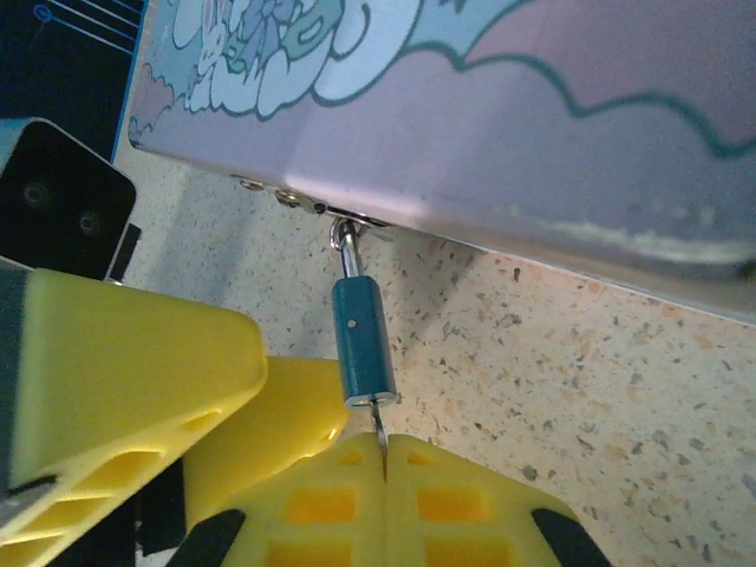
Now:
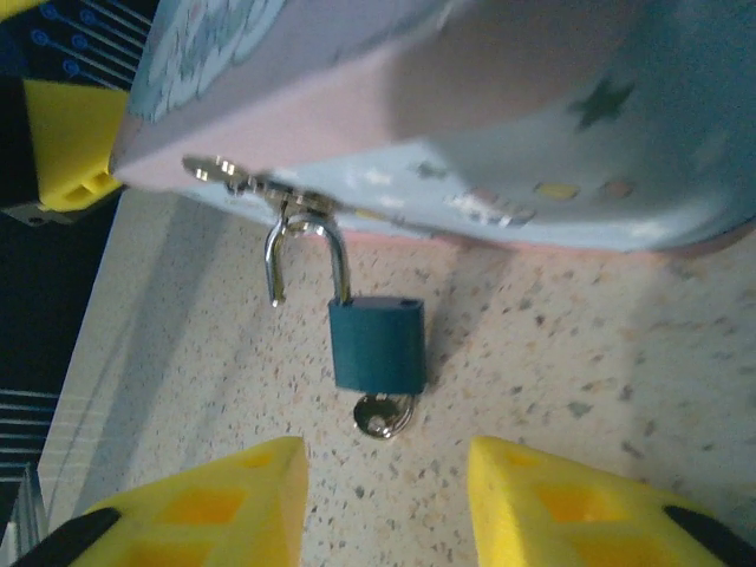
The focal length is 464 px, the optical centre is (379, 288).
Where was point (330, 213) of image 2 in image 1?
moved
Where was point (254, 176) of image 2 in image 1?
moved
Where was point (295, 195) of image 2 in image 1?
moved
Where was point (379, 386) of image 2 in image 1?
moved
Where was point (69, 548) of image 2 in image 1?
on the gripper
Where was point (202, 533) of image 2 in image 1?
on the gripper
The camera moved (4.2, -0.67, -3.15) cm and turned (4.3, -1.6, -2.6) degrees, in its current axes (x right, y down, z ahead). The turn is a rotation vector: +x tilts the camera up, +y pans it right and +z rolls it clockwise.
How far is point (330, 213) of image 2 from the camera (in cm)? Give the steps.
Match in image 1: it moved, so can't triangulate
Depth ≈ 11.5 cm
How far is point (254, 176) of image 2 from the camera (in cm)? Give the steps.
Match in image 1: it moved, so can't triangulate
Depth ≈ 10.1 cm
